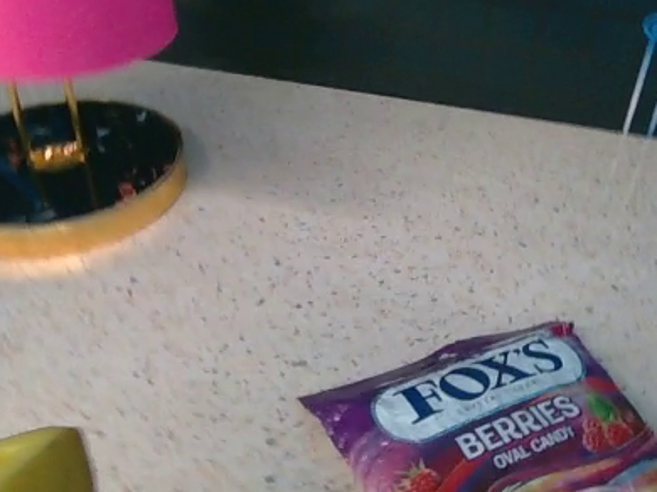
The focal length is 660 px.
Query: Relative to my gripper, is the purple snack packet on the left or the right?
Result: right
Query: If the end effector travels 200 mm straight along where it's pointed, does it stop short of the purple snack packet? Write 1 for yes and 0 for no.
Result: 0
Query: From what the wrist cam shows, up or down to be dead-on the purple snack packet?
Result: down
